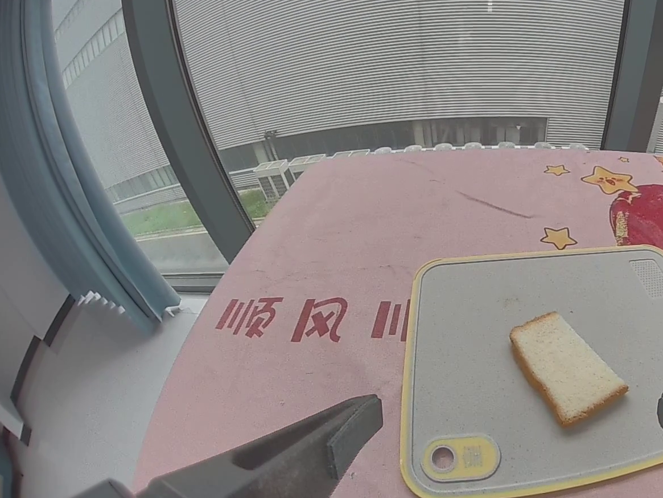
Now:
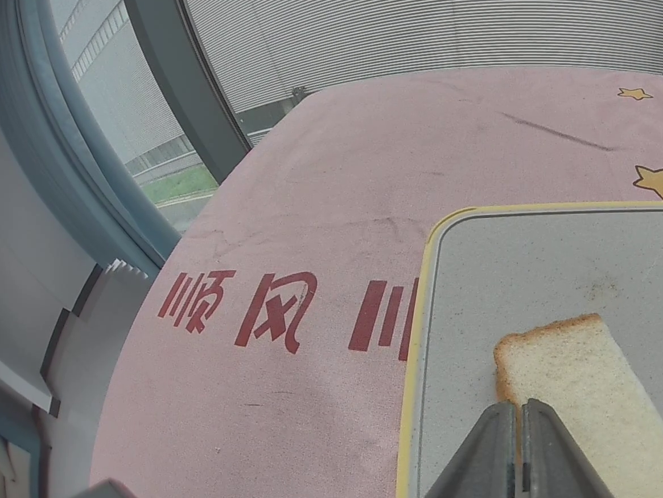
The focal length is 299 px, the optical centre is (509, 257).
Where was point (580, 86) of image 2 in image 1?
[517, 167]
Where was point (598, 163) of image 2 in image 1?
[520, 227]
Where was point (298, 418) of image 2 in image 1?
[342, 375]
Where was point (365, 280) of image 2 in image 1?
[377, 301]
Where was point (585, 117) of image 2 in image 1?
[516, 193]
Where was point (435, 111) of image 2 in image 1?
[413, 189]
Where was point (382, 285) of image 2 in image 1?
[388, 303]
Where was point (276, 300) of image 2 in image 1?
[318, 314]
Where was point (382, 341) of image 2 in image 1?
[390, 332]
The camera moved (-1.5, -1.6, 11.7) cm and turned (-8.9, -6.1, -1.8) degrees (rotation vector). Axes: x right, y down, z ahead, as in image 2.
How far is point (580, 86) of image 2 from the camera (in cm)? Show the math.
Same point in image 1: (517, 167)
Lens distortion: too large to triangulate
Estimated depth ~ 29.5 cm
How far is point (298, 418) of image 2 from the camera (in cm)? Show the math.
Same point in image 1: (342, 375)
Lens distortion: too large to triangulate
Estimated depth ~ 10.0 cm
